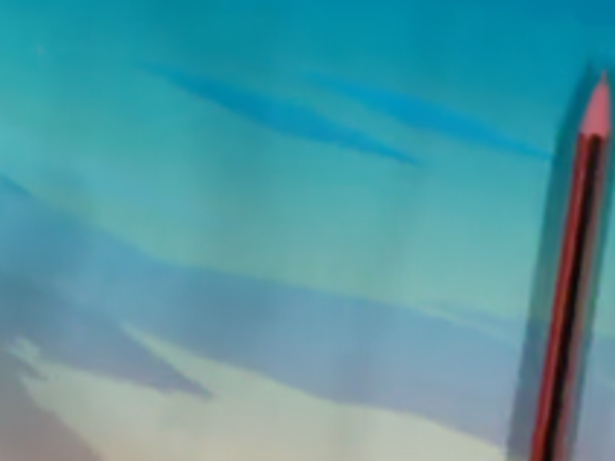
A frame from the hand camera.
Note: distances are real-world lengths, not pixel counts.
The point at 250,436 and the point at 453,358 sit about 5.2 cm from each other.
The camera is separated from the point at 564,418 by 32.0 cm.
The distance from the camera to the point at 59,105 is 31.9 cm.
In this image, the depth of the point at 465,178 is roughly 31.8 cm.
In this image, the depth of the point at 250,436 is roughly 32.2 cm.
